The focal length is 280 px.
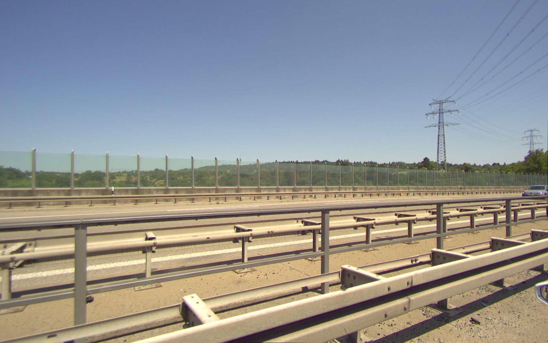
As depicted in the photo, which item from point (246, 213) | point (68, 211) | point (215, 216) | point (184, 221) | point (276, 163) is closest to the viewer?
point (184, 221)

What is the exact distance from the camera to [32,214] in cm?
1312

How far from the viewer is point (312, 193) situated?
94.7 feet

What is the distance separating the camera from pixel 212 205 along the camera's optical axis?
60.7 ft

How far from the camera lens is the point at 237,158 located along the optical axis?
25.1 meters

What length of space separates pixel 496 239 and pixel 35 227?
13.2 metres

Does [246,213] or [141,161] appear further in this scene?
[141,161]

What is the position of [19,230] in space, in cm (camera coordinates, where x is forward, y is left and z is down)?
(884, 806, 171)

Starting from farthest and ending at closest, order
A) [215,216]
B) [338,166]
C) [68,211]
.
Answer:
1. [338,166]
2. [68,211]
3. [215,216]

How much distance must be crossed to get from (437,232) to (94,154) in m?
21.0

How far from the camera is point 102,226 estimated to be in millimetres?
9127

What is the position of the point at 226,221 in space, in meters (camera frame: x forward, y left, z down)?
(10.30, 1.83, 1.67)

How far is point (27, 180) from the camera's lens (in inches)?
700

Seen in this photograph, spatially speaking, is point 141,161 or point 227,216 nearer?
point 227,216

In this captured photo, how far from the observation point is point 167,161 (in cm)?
2192

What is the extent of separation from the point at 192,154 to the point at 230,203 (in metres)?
5.93

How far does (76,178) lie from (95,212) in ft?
23.1

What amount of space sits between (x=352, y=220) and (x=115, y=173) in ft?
64.1

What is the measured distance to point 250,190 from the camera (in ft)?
79.1

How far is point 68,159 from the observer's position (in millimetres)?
18749

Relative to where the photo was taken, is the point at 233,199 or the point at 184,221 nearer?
the point at 184,221

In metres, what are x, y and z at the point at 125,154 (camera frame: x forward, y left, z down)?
(20.55, 11.04, -1.31)

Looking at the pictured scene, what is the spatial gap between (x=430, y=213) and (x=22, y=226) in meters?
12.4
